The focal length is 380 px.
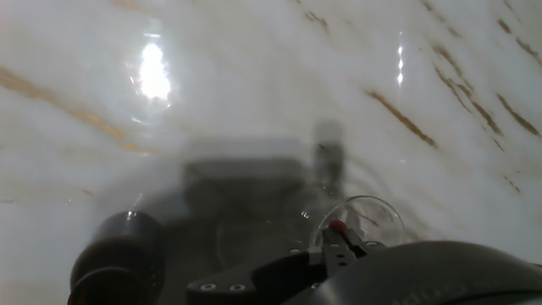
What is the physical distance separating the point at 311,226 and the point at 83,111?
8.23 inches

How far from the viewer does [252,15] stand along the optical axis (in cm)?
31.3

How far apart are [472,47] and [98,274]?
36.6 cm

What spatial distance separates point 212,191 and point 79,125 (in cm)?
11.3

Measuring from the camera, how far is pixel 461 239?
38.9 cm

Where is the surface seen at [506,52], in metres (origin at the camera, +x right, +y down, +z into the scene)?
(0.227, -0.101, 0.380)

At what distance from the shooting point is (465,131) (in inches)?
14.83

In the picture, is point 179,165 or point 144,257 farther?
point 179,165

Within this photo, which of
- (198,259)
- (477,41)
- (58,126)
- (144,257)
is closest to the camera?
(144,257)

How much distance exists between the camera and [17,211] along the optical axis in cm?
28.3

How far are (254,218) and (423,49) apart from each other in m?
0.219

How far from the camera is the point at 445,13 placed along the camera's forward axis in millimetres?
359

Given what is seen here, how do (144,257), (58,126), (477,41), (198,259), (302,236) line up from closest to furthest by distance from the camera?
(144,257), (58,126), (198,259), (302,236), (477,41)

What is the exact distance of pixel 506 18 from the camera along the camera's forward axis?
376 mm

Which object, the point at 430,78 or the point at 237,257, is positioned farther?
the point at 430,78

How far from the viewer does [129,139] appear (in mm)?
298

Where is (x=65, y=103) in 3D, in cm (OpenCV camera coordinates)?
(-15.6, -3.7, 28.4)

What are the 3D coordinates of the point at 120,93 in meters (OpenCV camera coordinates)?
(-0.119, -0.046, 0.293)

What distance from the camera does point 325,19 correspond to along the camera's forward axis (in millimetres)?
330

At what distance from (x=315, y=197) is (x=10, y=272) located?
0.807 ft

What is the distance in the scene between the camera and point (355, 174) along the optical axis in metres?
0.352

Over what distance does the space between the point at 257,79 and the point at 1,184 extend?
20.7 cm

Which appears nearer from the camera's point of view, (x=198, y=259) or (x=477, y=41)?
(x=198, y=259)
